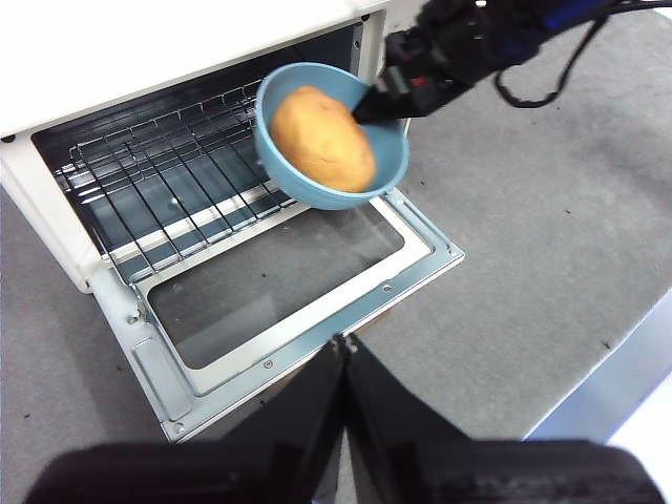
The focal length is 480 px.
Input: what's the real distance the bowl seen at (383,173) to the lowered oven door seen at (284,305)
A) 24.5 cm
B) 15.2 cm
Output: B
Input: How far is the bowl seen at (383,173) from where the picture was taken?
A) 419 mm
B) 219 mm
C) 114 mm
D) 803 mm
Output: A
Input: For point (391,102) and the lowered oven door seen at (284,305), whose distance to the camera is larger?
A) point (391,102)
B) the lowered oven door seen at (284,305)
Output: B
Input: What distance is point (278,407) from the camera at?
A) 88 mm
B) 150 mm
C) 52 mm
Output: A
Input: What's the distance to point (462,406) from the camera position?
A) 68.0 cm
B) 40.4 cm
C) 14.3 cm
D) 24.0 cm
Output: B
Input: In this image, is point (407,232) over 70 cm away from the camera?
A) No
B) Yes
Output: A
